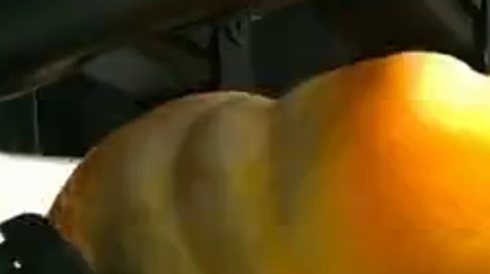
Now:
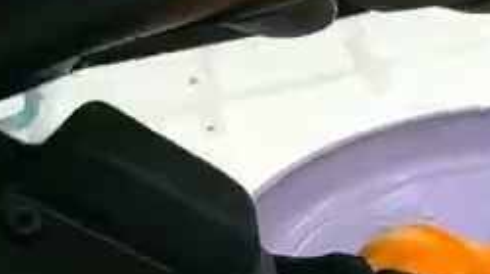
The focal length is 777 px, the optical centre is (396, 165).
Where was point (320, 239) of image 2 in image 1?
out of view
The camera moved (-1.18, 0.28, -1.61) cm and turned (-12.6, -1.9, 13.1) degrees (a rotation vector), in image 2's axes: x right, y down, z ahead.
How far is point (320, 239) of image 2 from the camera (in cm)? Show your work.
In image 1: out of view, so can't triangulate
Estimated depth ≈ 28.2 cm
